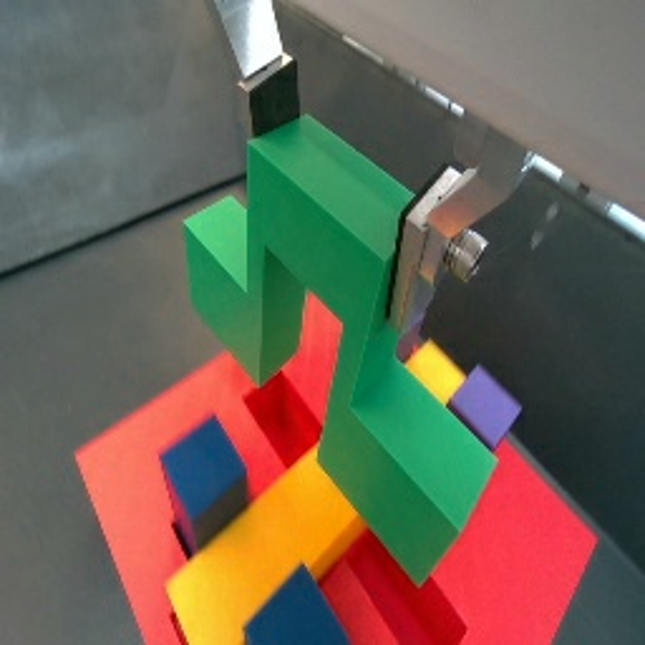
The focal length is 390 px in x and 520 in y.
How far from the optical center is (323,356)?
0.296 m

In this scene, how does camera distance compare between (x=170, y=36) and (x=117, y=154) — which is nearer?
(x=117, y=154)

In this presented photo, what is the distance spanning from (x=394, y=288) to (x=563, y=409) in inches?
10.65

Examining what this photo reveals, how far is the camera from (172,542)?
213 mm

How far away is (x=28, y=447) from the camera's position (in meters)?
0.287

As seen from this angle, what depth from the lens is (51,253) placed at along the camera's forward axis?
390mm

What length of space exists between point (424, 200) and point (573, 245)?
252 millimetres

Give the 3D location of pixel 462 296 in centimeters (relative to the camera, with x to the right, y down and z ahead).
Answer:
(13.4, -1.8, 35.9)

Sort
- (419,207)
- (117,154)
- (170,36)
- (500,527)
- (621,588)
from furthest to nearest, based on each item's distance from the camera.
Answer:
(170,36)
(117,154)
(621,588)
(500,527)
(419,207)

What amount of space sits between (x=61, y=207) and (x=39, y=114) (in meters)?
0.072

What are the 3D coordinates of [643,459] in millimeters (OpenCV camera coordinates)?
(235, 74, 280)

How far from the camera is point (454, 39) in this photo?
0.214 ft

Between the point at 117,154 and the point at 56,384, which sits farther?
the point at 117,154

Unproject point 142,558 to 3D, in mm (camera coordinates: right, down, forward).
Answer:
(-92, 94, 207)

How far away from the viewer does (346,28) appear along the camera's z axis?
0.082m

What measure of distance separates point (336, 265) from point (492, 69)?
0.065 meters

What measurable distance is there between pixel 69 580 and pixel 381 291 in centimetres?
25.3

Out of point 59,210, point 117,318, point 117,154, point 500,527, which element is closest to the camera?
point 500,527

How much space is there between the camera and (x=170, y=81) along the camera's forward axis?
1.508 feet

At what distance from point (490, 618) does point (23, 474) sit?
1.020ft

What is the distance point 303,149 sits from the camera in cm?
13.3

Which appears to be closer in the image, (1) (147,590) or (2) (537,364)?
(1) (147,590)

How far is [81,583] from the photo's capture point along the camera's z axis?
0.245 metres
